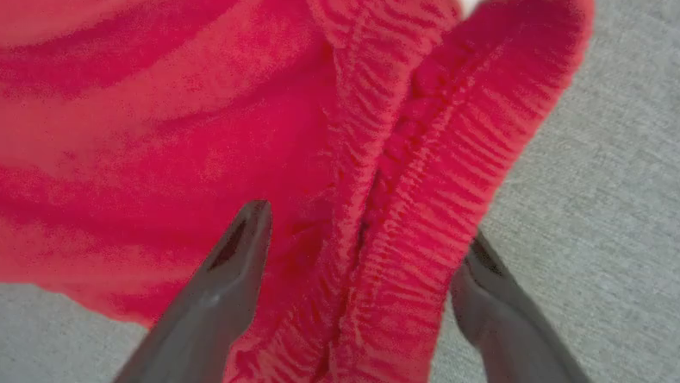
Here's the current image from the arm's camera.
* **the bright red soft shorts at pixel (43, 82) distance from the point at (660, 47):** 17.6 cm
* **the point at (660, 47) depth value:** 11.3 cm
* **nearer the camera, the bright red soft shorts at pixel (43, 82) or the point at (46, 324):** the bright red soft shorts at pixel (43, 82)
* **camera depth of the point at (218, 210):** 12.3 cm
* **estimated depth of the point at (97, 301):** 13.6 cm
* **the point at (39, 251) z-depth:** 13.2 cm
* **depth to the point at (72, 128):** 12.4 cm
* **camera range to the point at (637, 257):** 12.1 cm
